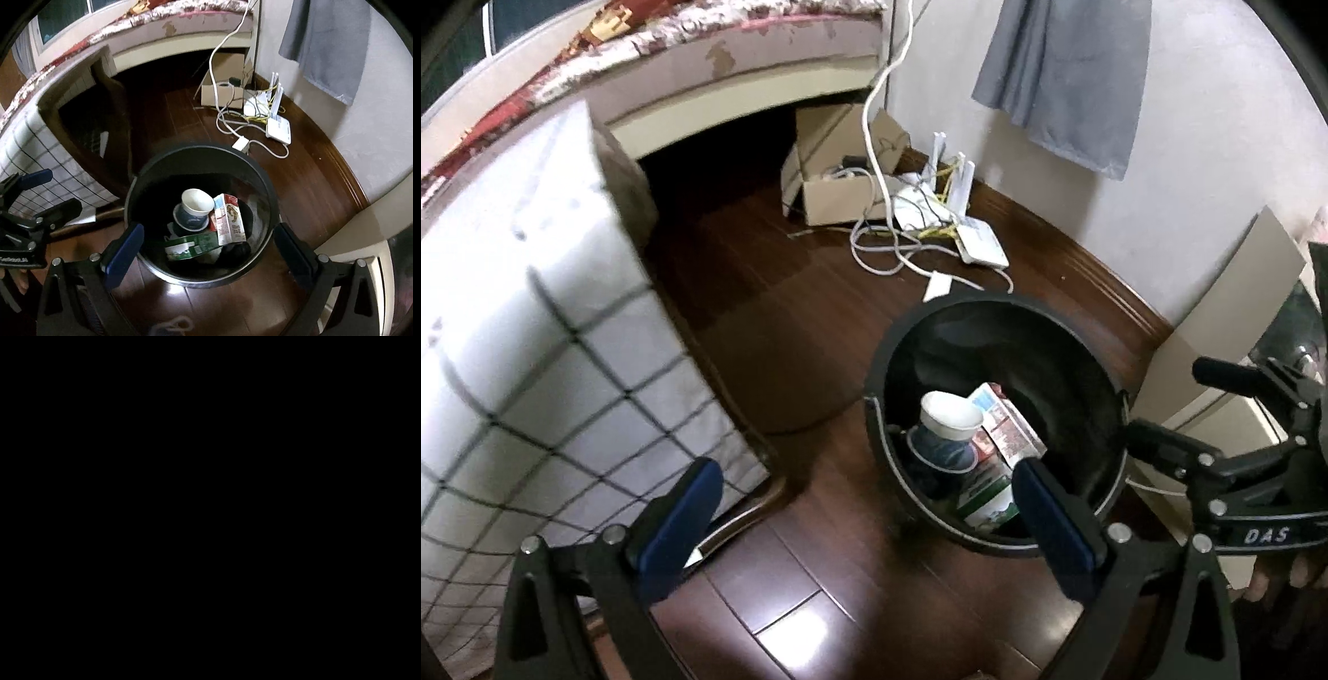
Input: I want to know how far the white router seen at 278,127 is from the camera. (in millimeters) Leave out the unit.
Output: 580
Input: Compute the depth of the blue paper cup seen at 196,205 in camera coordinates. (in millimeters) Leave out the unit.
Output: 335
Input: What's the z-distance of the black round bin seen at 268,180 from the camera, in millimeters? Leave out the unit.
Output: 241
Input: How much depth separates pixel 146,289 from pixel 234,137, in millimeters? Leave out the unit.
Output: 261
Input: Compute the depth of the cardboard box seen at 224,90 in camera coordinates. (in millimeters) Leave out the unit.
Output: 632
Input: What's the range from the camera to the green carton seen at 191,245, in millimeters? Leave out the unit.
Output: 240
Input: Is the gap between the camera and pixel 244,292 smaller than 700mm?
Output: yes
